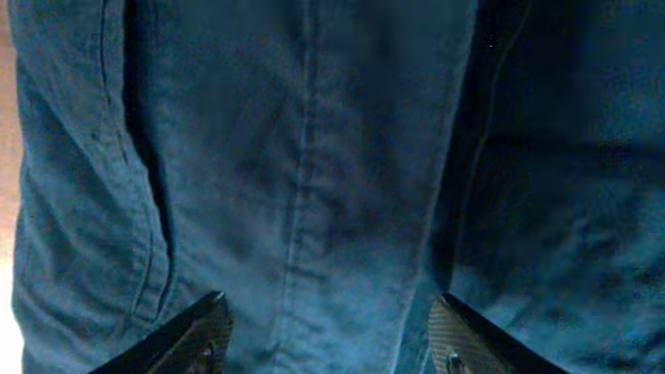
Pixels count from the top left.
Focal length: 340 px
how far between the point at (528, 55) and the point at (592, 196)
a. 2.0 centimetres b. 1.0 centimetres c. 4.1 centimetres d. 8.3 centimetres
c
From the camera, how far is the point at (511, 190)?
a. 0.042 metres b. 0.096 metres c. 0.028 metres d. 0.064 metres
b
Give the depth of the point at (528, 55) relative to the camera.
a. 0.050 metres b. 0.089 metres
b
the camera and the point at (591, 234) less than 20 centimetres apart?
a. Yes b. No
a
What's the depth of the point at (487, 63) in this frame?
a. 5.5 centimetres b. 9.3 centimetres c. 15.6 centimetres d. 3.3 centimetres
b
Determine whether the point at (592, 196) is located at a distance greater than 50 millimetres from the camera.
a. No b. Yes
b
